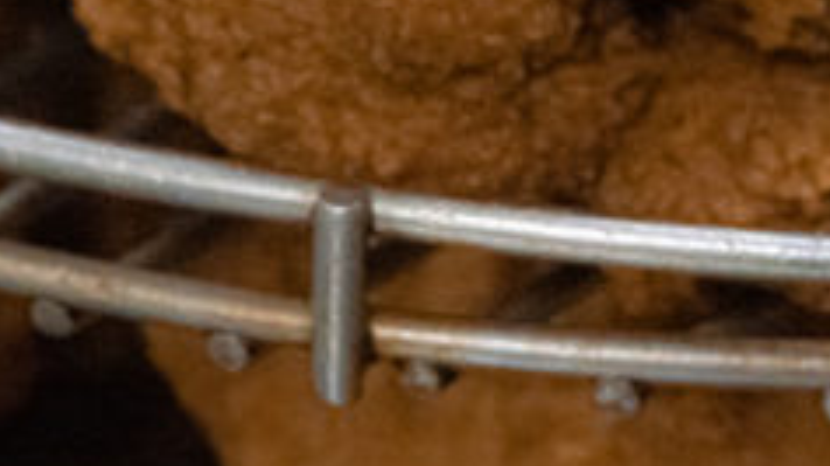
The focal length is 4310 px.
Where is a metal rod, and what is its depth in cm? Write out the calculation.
Position in the image: (341, 296)
Edge pixels: (337, 404), (341, 187)
Apparent size = sqrt((341 - 337)^2 + (404 - 187)^2) = 217 px
True size: about 2.4 cm
Depth = focal length * true size / apparent size = 4310 * 2.4 / 217 = 47.7 cm
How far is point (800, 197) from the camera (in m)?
0.479
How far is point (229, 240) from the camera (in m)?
0.518
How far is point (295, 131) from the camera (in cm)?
48.3
